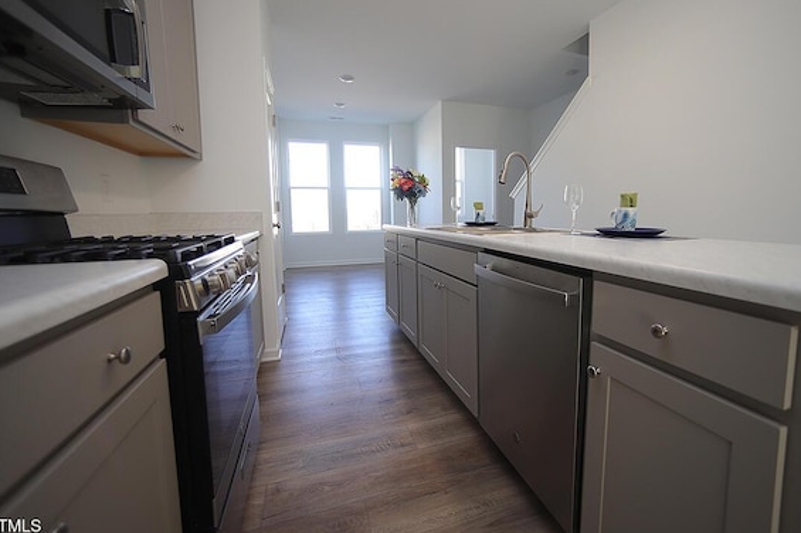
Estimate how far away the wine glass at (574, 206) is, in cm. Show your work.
Edge pixels: (573, 184), (573, 233)
True size ≈ 22.7 cm
Size in the image = 233 - 184 = 49 px
Focal length ≈ 360 px
Distance from the camera = focal length * true size / size in the image = 360 * 22.7 / 49 = 166.8 cm
